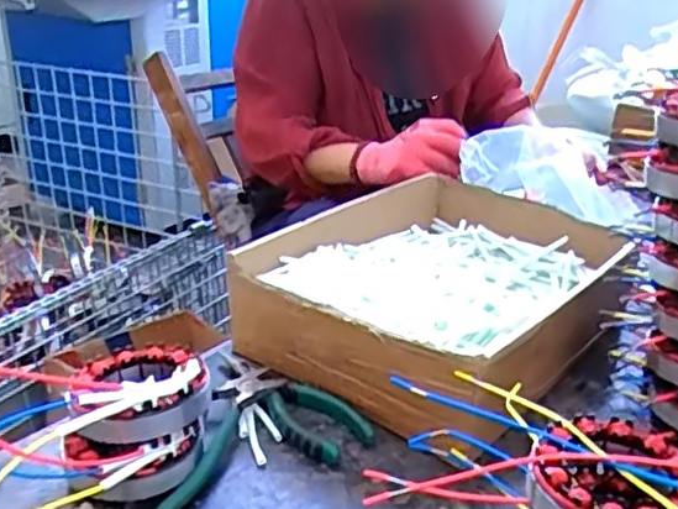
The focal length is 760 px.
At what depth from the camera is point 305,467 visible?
1.702 feet

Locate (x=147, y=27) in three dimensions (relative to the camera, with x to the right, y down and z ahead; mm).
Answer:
(-474, -562, 1918)

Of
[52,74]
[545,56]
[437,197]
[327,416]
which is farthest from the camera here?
[545,56]

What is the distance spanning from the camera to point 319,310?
54.8cm

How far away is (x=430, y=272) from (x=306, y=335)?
153 millimetres

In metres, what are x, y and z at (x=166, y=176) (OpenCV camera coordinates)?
(-0.326, -0.148, 1.461)

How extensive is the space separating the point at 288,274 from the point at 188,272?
0.77 metres

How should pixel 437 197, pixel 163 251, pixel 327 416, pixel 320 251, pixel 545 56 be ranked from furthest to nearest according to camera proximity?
pixel 545 56 > pixel 163 251 > pixel 437 197 > pixel 320 251 > pixel 327 416

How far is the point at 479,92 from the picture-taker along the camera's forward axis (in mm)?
1198

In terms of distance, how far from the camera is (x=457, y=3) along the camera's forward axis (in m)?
1.14

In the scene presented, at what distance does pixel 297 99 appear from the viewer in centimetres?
114.5

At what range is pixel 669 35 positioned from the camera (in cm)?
149.5

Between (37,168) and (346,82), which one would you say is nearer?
(346,82)

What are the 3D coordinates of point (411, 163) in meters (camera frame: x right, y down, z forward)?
(0.087, -0.109, 0.909)

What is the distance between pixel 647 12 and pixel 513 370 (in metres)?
1.70

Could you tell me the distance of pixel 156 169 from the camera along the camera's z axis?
1460 millimetres

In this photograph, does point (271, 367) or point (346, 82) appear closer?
point (271, 367)

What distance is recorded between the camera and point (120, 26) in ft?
6.25

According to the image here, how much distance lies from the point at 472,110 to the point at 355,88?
190mm

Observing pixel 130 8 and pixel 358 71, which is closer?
pixel 358 71

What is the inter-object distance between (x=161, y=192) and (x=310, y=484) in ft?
3.42

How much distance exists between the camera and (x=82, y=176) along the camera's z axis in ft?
5.07

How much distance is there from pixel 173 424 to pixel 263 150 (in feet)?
2.21
